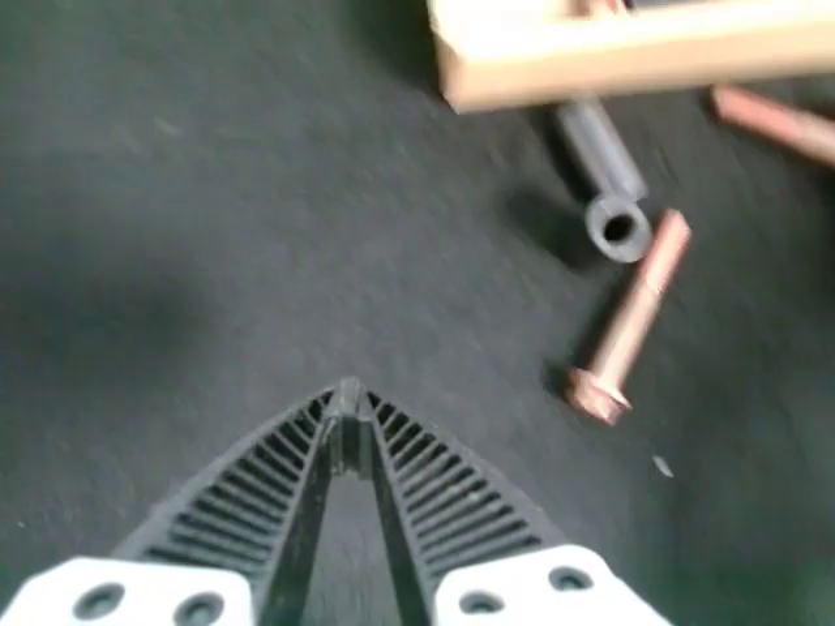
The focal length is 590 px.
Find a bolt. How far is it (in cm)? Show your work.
Position in the image: (633, 320)
Opposite edges: (591, 413), (662, 216)
Size in pixels = √((662 - 591)² + (413 - 216)²) = 209 px
Physical size ≈ 7.2 cm
Depth = focal length · physical size / size in pixels = 590 · 7.2 / 209 = 20.3 cm
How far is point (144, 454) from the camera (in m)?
0.202
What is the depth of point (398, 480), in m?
0.097
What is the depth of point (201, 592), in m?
0.071
